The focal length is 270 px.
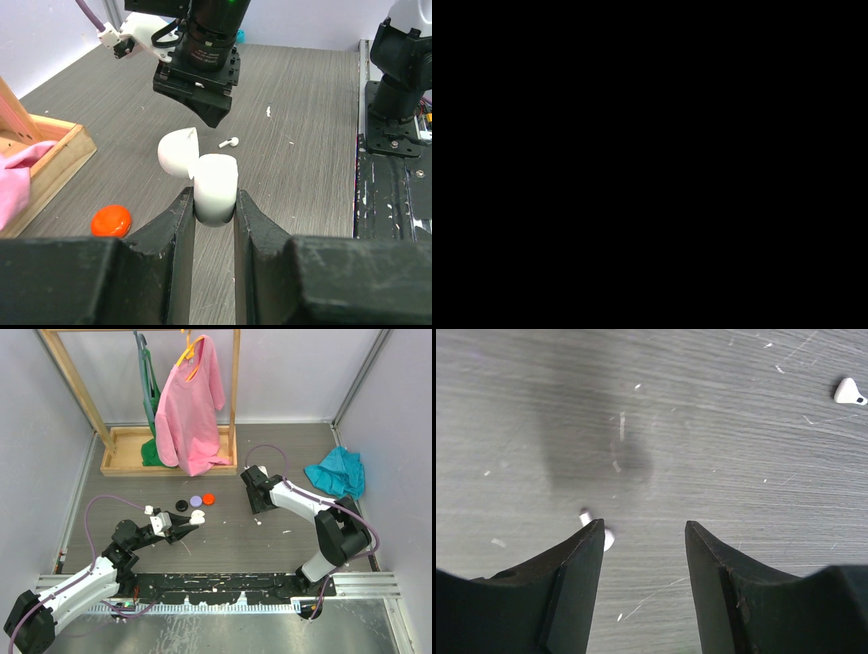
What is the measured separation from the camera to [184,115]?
1.637 ft

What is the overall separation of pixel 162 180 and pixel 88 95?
326 millimetres

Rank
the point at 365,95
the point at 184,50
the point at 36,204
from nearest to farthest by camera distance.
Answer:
the point at 184,50
the point at 36,204
the point at 365,95

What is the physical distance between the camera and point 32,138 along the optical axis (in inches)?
17.35

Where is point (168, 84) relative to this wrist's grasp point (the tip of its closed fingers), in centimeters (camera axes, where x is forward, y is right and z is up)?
(17.0, -5.6, 11.3)

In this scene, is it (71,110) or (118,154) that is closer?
(118,154)

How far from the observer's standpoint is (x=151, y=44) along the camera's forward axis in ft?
0.972

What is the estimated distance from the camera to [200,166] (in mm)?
122

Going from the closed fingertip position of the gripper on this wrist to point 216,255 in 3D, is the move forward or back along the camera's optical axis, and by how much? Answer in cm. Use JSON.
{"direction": "forward", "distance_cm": 15.6}

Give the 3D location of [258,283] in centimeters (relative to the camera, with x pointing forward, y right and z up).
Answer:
(6.0, 1.0, -2.7)

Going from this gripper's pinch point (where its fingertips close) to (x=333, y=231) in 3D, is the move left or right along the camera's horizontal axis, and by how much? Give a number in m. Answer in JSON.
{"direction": "right", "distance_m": 0.142}

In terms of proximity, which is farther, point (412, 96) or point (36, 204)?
point (412, 96)

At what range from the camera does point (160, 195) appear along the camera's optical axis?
1.224ft

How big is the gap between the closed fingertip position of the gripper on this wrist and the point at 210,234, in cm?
18.9

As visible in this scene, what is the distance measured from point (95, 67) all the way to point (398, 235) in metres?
0.715

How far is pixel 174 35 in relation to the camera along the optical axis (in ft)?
0.997

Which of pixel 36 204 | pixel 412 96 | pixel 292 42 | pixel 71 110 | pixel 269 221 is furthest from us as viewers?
pixel 292 42

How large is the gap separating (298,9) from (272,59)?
155 mm

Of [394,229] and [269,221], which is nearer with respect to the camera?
[269,221]

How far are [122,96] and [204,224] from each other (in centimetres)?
50.6

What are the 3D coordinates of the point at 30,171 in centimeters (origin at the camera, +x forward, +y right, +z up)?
(35.1, -24.8, -1.0)

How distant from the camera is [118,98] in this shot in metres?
0.560

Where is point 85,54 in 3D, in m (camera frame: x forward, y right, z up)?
(0.741, -0.370, 0.309)

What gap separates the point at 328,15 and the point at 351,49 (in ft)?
0.345

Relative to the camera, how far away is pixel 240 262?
9.5 centimetres

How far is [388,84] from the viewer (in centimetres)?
39.8

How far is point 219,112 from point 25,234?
304 millimetres
